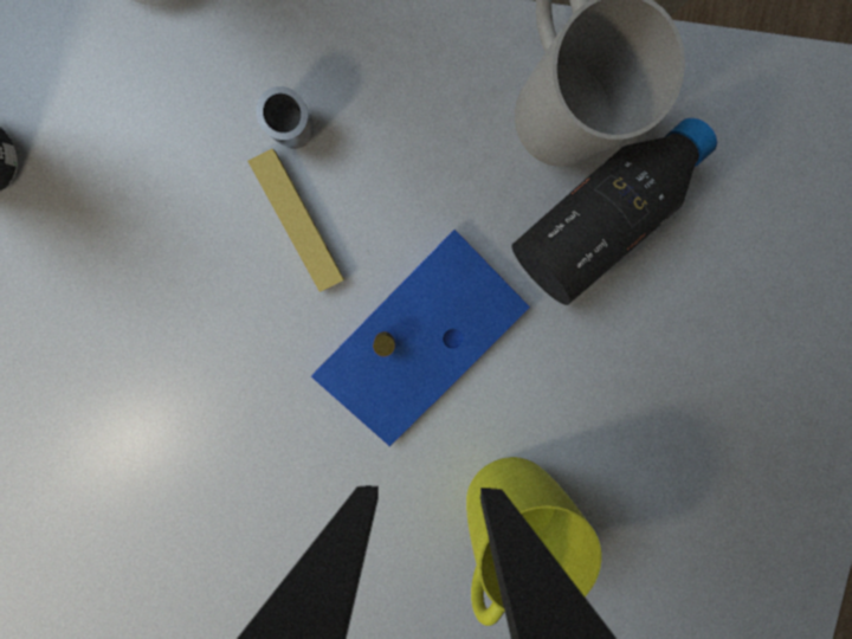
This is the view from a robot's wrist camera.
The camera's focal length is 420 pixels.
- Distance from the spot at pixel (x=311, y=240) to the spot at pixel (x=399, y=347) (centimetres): 9.8
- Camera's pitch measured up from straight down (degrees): 9
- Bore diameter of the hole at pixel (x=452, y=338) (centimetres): 1.5
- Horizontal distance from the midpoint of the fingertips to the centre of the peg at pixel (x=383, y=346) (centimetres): 2.0
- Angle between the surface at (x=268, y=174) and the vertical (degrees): 90
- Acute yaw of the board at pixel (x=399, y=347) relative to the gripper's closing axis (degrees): 46
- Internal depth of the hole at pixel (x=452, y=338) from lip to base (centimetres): 0.7
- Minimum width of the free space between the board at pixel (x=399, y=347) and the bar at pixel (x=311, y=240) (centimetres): 3.1
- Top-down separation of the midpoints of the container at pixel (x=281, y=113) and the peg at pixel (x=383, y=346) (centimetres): 16.3
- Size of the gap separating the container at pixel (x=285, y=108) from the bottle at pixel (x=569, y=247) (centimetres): 15.4
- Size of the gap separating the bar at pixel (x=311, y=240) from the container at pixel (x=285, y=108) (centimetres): 0.5
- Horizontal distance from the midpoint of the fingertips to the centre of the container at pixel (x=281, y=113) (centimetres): 17.7
